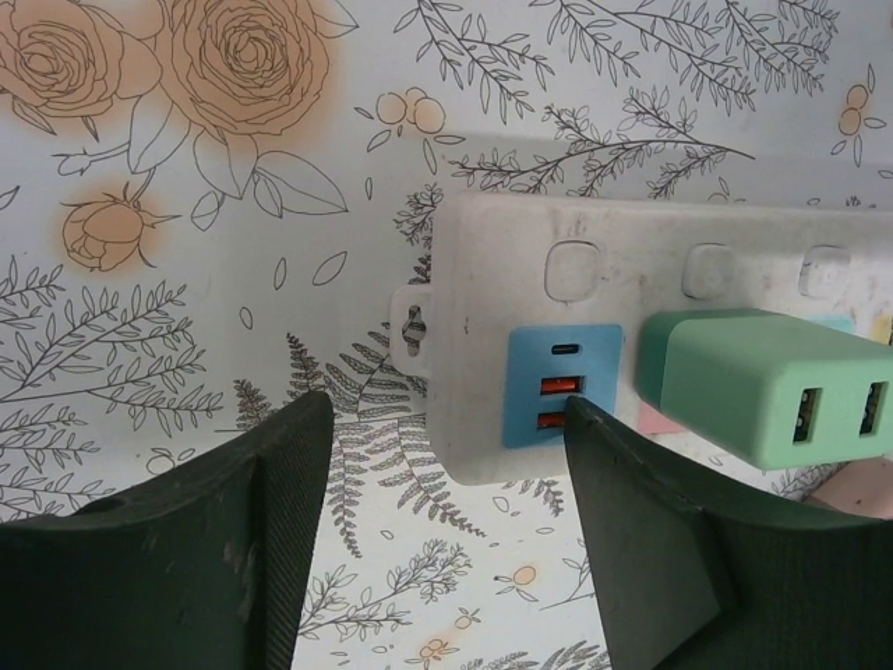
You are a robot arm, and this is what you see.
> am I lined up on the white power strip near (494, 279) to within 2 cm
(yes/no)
No
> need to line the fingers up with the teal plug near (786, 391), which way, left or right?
right
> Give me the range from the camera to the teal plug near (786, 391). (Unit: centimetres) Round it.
11
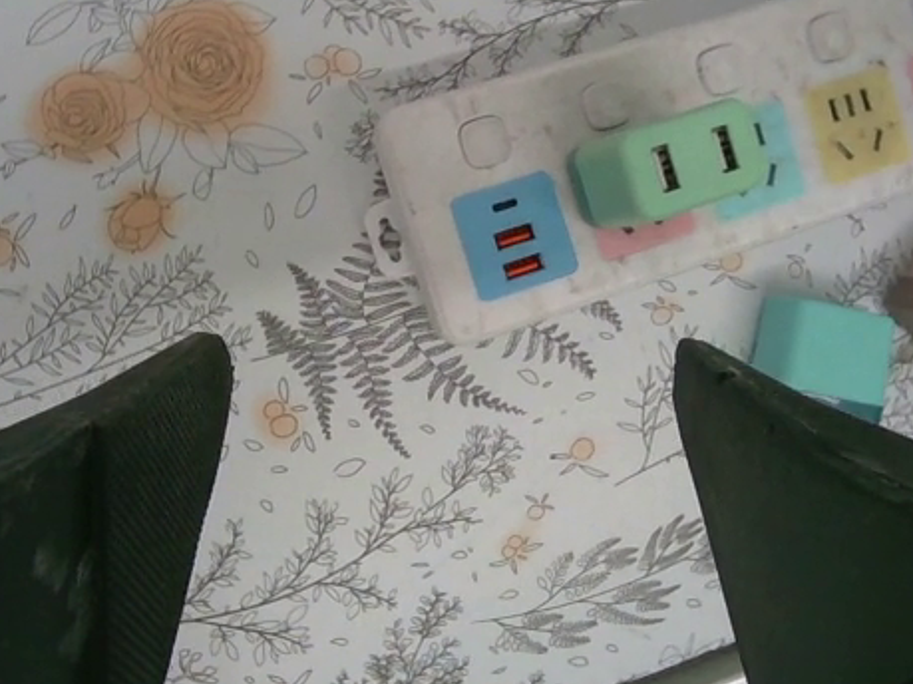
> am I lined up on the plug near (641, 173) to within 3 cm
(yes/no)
No
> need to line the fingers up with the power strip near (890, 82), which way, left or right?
right
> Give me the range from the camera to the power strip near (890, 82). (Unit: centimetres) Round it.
27
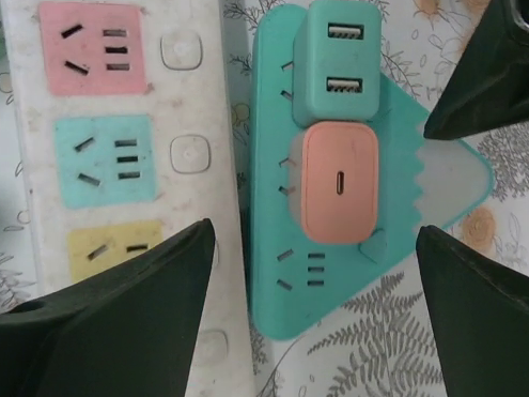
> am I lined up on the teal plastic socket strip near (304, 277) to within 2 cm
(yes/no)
No
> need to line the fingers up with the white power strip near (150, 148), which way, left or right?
left
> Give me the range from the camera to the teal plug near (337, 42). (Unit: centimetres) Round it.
14
